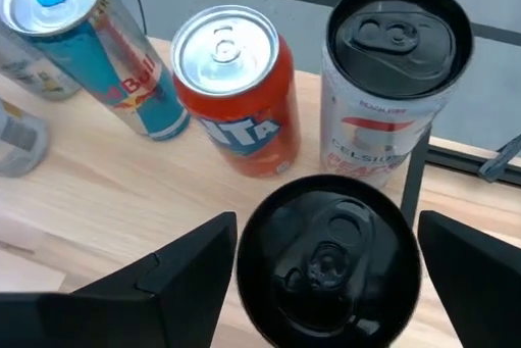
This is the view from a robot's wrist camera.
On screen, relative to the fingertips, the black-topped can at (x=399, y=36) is higher.
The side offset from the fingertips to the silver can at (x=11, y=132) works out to 22.9 centimeters to the left.
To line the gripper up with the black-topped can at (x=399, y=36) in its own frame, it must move 5.8 centimeters up.
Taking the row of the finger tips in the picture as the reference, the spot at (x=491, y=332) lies below it.
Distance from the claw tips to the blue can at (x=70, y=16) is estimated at 16.3 centimeters.
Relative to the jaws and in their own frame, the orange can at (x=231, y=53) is 4.4 centimeters to the left, 5.0 centimeters up and 7.6 centimeters forward.
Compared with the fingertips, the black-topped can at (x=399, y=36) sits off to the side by 2.6 centimeters to the right.
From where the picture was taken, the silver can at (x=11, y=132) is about 24.7 centimeters away.
